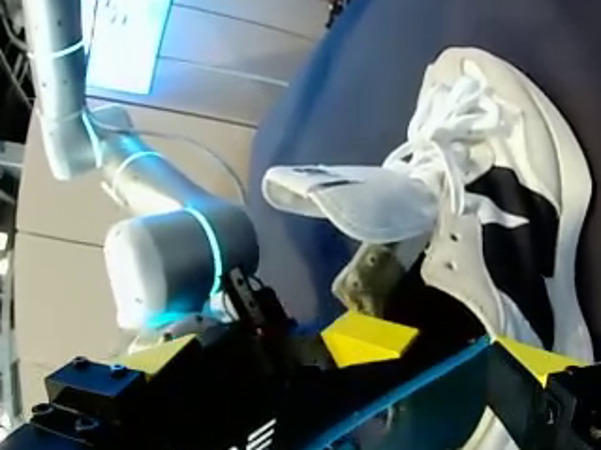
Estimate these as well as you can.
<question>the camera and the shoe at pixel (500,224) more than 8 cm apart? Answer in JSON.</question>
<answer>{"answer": true}</answer>
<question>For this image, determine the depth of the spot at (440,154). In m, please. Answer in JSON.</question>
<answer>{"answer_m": 0.180}</answer>
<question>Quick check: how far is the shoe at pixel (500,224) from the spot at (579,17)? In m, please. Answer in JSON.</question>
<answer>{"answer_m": 0.162}</answer>
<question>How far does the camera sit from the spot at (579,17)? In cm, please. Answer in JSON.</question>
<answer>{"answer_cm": 18.6}</answer>
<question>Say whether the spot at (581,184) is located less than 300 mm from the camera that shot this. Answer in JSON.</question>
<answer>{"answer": true}</answer>
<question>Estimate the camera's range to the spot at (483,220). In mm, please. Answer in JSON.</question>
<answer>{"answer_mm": 168}</answer>
